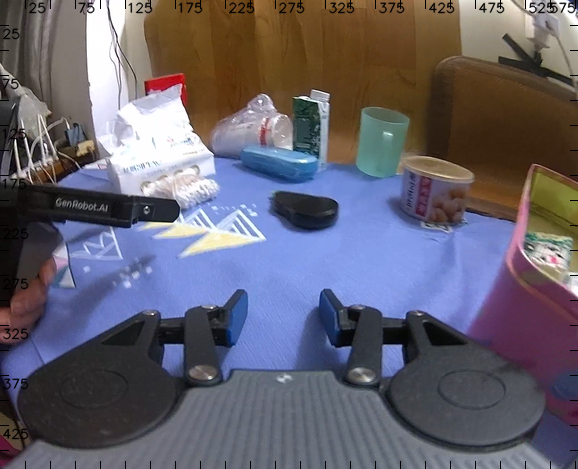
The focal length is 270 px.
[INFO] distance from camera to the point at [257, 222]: 27 cm
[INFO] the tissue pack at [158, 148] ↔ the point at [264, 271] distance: 27 cm
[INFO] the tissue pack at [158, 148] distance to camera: 35 cm
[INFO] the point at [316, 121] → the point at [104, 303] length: 35 cm
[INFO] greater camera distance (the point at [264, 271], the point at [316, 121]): The point at [316, 121]
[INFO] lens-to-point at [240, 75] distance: 53 cm
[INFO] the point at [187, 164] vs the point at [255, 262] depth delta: 16 cm
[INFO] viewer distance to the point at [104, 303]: 17 cm
